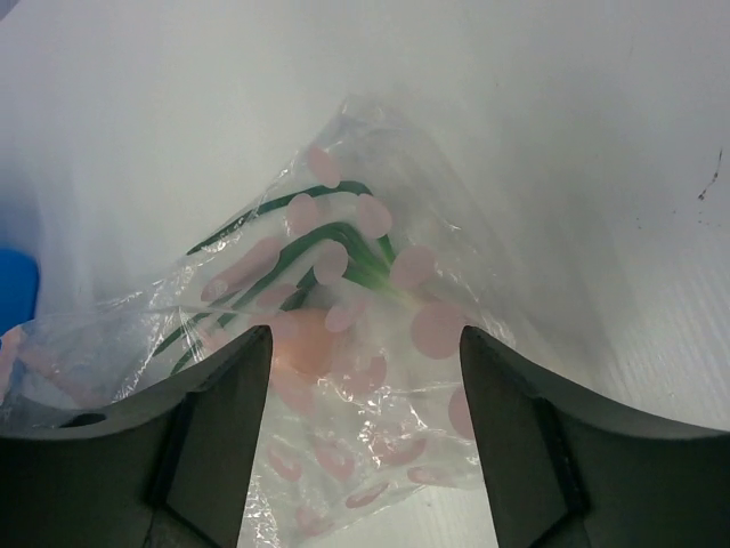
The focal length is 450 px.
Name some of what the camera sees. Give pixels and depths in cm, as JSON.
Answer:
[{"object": "pinkish egg-like ball", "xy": [302, 343], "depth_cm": 28.1}]

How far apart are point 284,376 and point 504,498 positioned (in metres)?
0.198

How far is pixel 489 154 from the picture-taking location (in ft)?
0.803

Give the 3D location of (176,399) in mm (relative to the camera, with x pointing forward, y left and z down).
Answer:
(86, 37, 23)

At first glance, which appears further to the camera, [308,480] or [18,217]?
[18,217]

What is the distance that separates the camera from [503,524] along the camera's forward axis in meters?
0.106

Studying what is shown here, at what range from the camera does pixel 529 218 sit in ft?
0.774

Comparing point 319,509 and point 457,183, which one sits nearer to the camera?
point 457,183

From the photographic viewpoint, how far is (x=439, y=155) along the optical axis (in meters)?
0.257

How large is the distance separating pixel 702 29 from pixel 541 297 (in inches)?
5.65

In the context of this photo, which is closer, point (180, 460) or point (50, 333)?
point (180, 460)

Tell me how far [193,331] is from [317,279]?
0.115m

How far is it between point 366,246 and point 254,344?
15.1cm

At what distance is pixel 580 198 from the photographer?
22.6 centimetres

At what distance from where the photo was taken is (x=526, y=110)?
237 mm

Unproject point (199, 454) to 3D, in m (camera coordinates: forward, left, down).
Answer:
(0.088, 0.034, 0.035)

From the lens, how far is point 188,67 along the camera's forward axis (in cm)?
34.2

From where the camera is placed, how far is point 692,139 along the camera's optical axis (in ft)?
0.675
